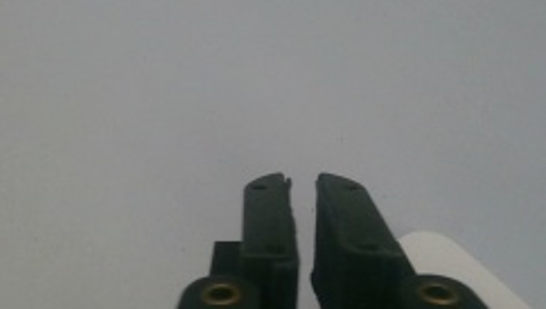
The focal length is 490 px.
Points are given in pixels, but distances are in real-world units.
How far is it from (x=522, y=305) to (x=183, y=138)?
164 mm

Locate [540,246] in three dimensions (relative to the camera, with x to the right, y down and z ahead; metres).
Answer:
(0.123, 0.043, 0.229)

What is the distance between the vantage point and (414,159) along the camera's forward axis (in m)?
0.25

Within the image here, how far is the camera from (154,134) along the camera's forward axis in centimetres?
24.6

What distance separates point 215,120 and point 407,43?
0.13 meters

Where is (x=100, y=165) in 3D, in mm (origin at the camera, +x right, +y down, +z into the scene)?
(-83, 6, 233)

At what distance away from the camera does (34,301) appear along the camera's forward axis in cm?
19.2

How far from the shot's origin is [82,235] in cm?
21.1

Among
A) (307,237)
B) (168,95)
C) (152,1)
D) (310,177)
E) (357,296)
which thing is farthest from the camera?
(152,1)

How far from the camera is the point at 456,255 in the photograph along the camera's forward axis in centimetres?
18.9

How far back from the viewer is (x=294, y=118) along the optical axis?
26.0cm

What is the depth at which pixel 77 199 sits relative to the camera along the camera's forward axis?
0.724ft

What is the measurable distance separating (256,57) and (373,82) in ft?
0.22

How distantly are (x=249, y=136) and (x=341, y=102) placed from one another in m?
0.06

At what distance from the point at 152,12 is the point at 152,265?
16.5 cm

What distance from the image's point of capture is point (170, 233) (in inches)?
8.48

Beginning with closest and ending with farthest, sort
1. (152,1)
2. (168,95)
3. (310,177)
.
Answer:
(310,177) → (168,95) → (152,1)

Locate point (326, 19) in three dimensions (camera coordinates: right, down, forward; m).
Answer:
(0.032, -0.083, 0.309)

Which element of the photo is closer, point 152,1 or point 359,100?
point 359,100

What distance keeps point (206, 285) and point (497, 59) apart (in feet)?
0.92

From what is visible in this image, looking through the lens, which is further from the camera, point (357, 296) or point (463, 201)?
point (463, 201)

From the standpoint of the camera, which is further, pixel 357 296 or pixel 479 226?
pixel 479 226

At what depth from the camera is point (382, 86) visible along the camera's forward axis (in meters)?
0.28
